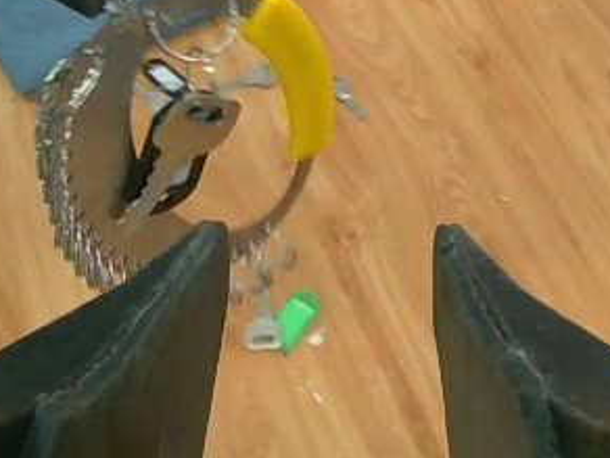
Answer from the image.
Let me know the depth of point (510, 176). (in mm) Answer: 652
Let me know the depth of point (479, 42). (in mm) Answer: 725
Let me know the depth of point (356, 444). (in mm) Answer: 537
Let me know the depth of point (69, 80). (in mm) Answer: 199
